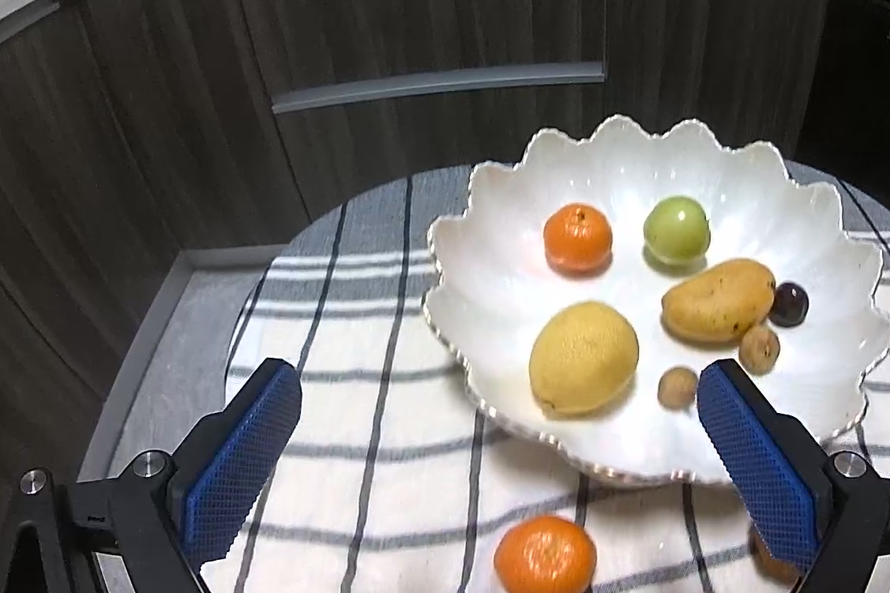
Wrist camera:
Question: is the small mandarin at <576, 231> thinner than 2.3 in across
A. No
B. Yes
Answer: B

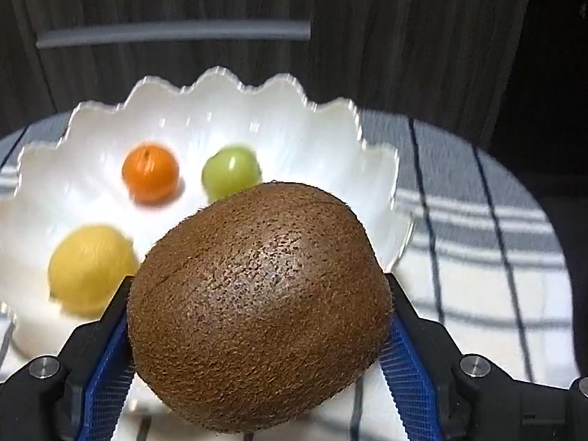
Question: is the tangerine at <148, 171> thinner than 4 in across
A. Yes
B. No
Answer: A

